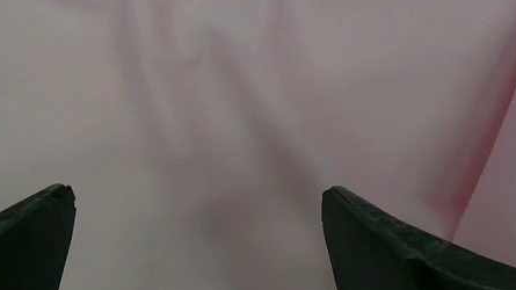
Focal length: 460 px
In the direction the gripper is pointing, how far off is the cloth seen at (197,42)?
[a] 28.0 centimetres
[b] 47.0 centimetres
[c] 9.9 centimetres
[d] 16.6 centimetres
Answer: c
